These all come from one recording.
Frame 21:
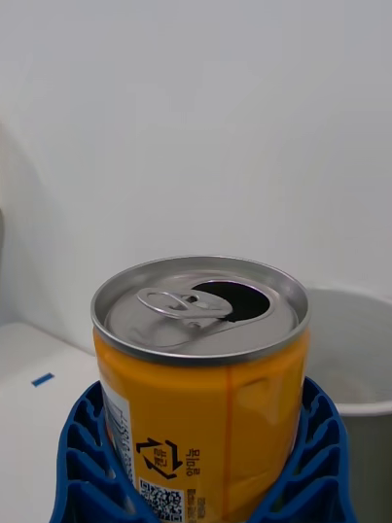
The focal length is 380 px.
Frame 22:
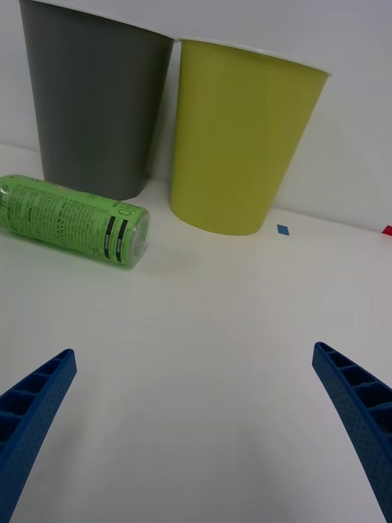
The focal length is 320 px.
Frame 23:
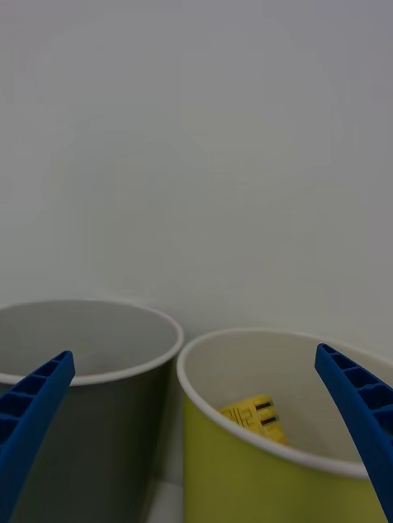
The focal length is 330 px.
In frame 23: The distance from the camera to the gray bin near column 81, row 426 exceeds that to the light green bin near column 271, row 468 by 5.3 centimeters.
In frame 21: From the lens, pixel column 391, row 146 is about 32.4 centimeters away.
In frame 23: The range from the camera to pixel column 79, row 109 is 37.6 centimeters.
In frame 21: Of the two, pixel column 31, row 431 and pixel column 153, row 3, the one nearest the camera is pixel column 153, row 3.
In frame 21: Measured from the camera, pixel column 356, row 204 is 35.6 centimeters away.
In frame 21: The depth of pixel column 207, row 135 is 43.7 centimeters.
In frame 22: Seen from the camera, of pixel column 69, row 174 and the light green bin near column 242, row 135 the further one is pixel column 69, row 174.
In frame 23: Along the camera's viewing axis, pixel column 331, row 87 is 31.1 centimeters out.
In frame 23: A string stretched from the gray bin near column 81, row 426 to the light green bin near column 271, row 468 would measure 13.3 centimeters.
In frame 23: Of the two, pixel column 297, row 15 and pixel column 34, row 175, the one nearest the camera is pixel column 297, row 15.
